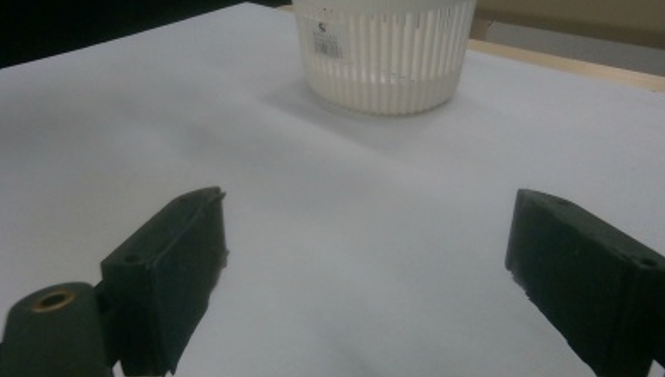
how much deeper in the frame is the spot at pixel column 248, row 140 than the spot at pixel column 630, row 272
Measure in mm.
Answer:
231 mm.
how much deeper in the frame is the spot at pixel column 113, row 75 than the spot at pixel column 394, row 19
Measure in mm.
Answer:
142 mm.
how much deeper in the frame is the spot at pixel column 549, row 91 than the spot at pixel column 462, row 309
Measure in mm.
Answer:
156 mm.
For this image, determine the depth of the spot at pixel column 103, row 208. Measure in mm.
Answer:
240 mm.
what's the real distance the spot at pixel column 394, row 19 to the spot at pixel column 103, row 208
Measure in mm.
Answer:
236 mm.
